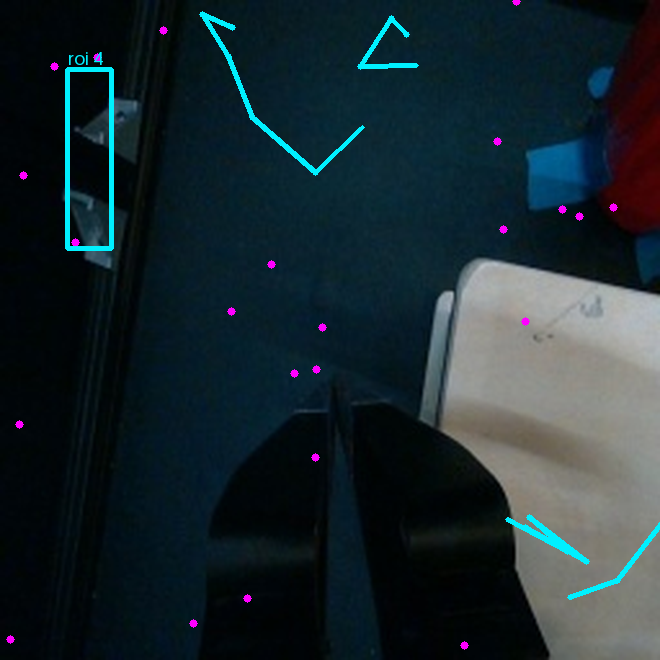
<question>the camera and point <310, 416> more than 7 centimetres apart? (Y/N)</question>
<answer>Y</answer>
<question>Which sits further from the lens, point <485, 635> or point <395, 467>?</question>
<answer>point <395, 467></answer>
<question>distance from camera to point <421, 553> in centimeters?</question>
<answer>7.1 centimetres</answer>
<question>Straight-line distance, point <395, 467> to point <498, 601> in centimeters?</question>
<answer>2.6 centimetres</answer>
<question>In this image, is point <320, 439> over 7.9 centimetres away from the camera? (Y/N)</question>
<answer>Y</answer>
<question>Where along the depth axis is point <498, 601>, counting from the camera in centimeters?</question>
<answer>6.8 centimetres</answer>
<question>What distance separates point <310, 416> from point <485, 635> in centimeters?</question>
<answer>6.0 centimetres</answer>
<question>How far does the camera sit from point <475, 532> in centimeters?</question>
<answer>7.2 centimetres</answer>
